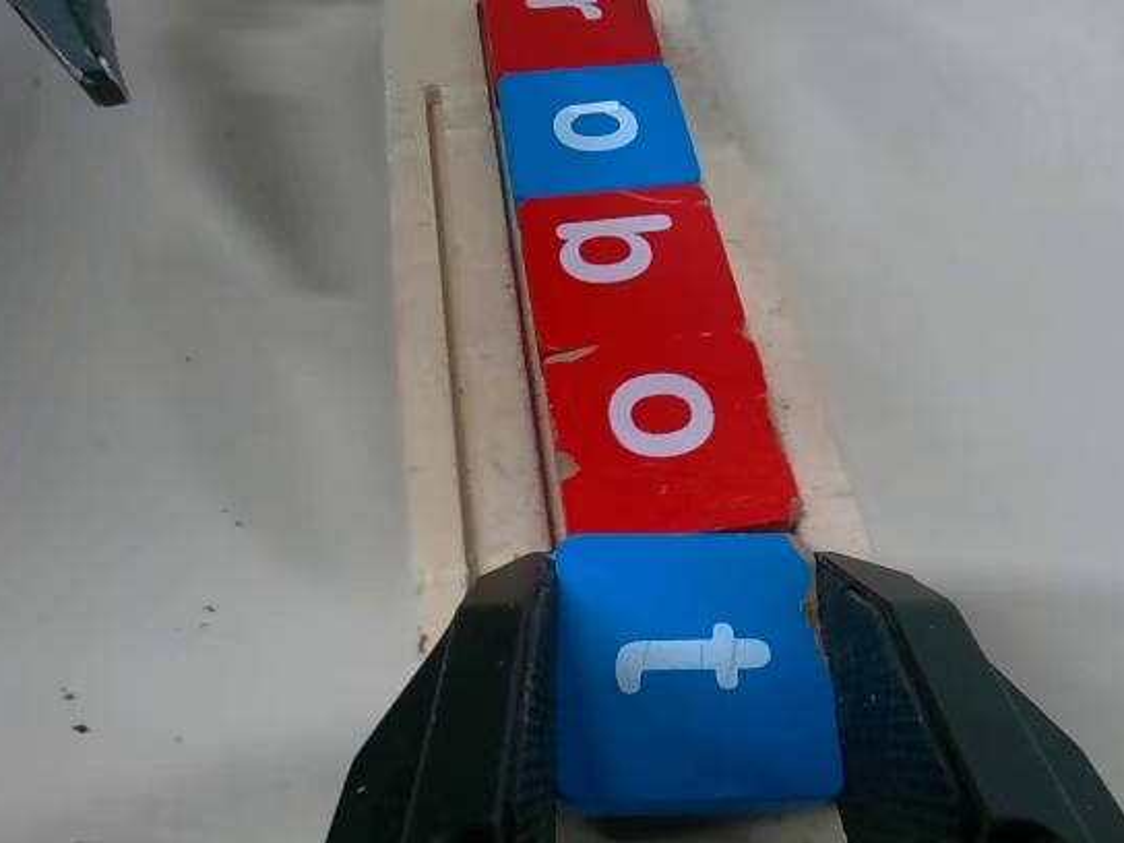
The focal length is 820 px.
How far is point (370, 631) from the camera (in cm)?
10.1
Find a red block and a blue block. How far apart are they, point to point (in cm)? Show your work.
Red block: pixel (668, 445), depth ≈ 10.1 cm
Blue block: pixel (695, 697), depth ≈ 8.3 cm
Gap in the image plane ≈ 2.7 cm
Depth gap = 10.1 − 8.3 = 1.8 cm
Distance = √(gap in the image plane² + depth gap²) = √(2.7² + 1.8²) = 3.2 cm
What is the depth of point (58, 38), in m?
0.106
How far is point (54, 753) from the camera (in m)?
0.094
